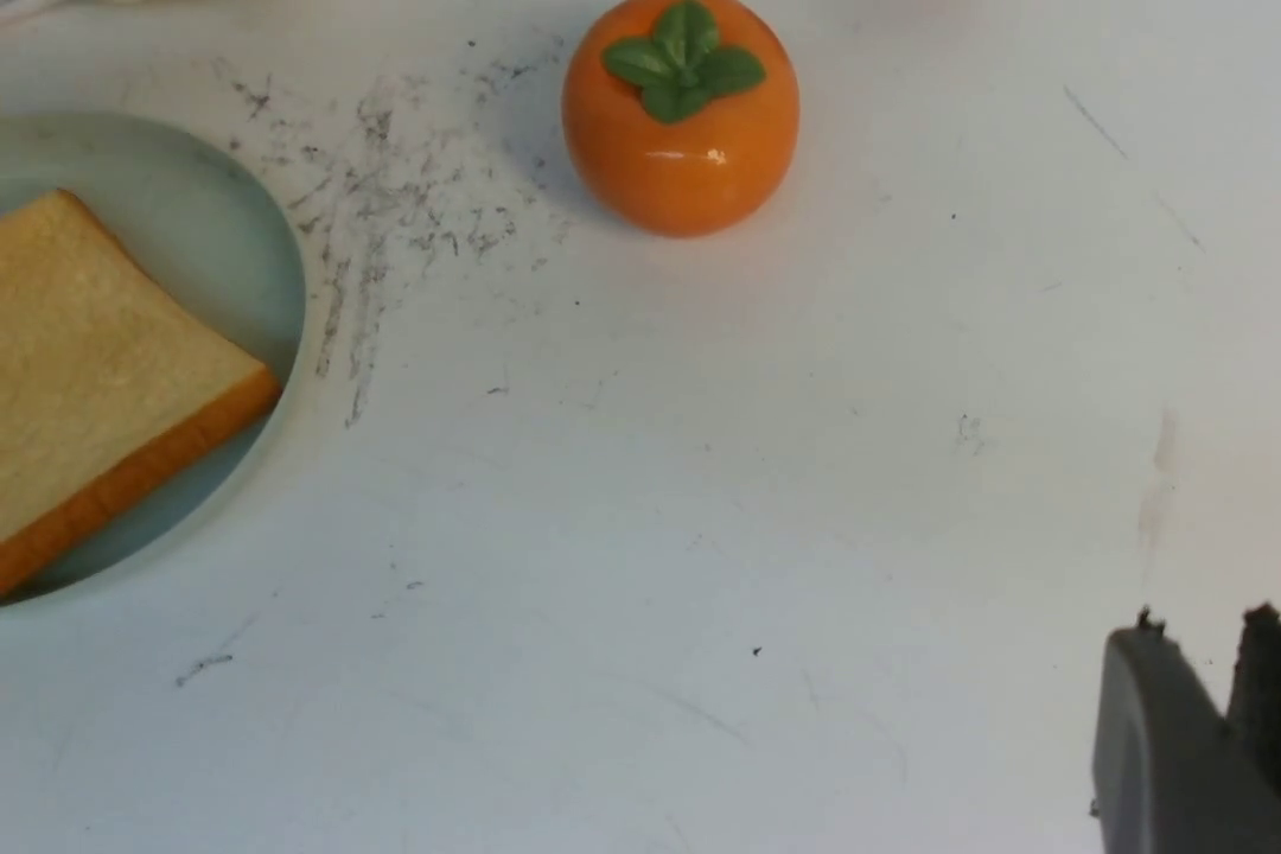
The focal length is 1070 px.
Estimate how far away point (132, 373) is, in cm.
32.9
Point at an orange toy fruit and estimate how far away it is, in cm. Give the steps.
Position in the image: (682, 96)
Edges: (562, 118), (798, 118)
Span in the image = 798 - 562 = 236 px
Physical span ≈ 8.1 cm
Distance = focal length * physical span / span in the image = 1070 * 8.1 / 236 = 36.7 cm
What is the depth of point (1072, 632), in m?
0.345
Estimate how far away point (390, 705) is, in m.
0.325
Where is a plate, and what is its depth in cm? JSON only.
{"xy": [192, 215], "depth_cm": 39.3}
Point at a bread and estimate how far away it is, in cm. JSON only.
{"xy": [134, 389], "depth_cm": 32.7}
